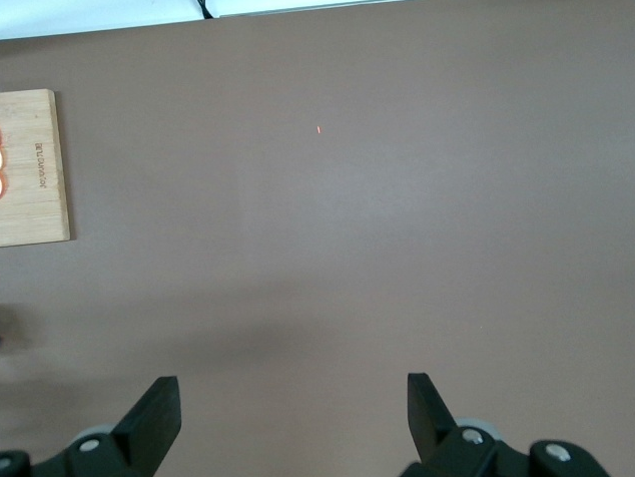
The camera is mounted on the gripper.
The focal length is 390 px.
Relative to the camera, the spot at (190, 343) sits at a depth of 62.8 cm.
The spot at (145, 431) has a depth from the camera of 12.0 cm.
In camera coordinates, the spot at (404, 33) has a depth of 61.4 cm.
The z-distance from the camera to the spot at (34, 312) is 62.6 cm.
The estimated depth of the spot at (325, 76) from the camera is 61.6 cm.
The real-world distance between the spot at (145, 431) and the spot at (34, 312) is approximately 65.2 cm.
The estimated depth of the spot at (597, 452) from the camera is 63.3 cm.
From the viewpoint of this photo, the spot at (219, 434) is 63.2 cm away.
